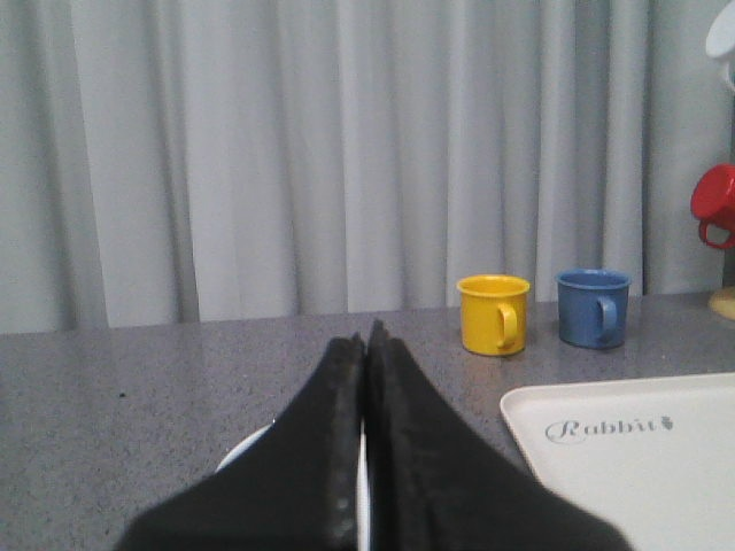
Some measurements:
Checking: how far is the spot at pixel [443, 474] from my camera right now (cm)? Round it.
About 7 cm.

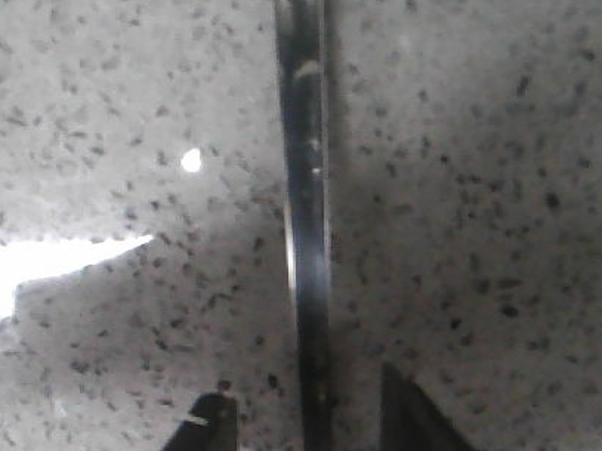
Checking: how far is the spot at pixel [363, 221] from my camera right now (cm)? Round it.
About 13 cm.

